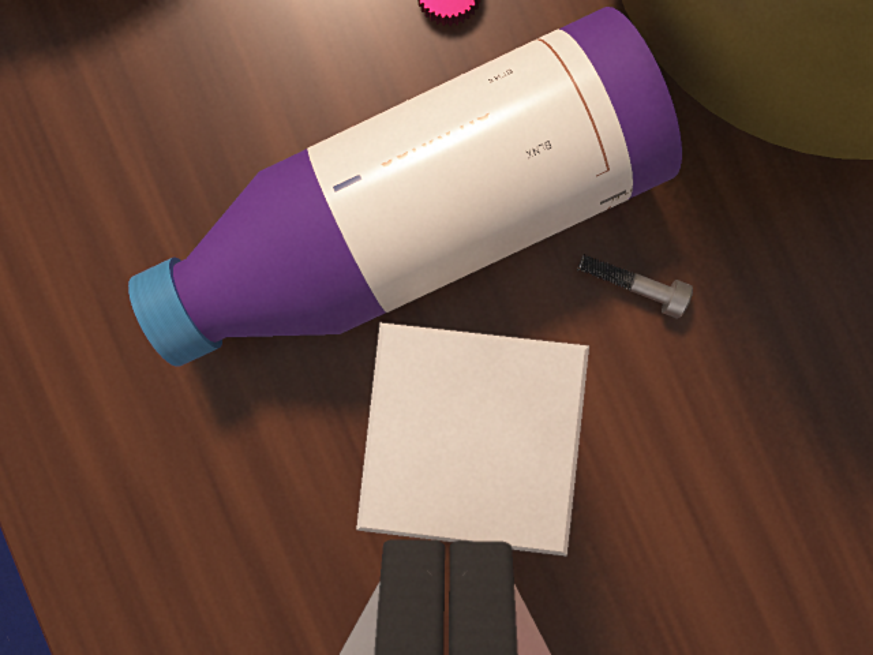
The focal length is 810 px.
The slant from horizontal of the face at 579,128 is 15°.
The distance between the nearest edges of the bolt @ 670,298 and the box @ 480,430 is 1.1 inches.
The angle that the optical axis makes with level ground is 87°.
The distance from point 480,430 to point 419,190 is 3.7 inches.
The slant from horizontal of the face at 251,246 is 25°.
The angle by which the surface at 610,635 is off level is 0°.
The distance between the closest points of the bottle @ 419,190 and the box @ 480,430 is 0.4 inches.
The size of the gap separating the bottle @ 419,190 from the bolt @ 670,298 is 0.5 inches.
